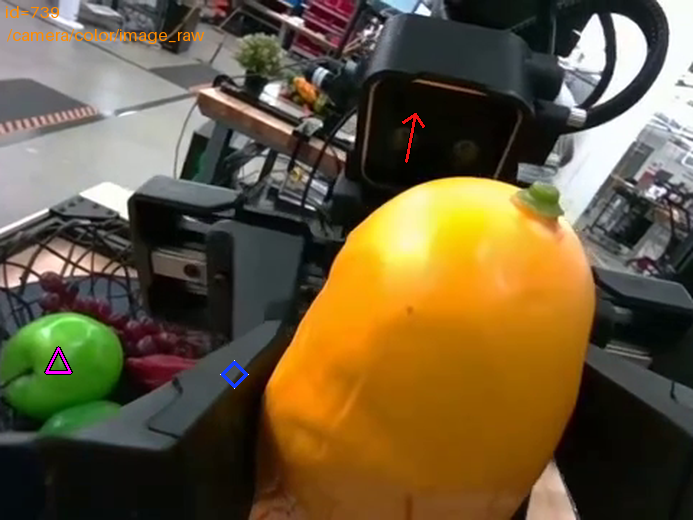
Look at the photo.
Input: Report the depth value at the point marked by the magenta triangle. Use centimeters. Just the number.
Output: 35.5
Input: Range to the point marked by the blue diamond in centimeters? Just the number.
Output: 7.7
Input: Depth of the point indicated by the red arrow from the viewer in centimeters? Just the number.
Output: 14.5
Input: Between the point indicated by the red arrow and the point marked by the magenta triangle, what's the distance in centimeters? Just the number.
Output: 33.7
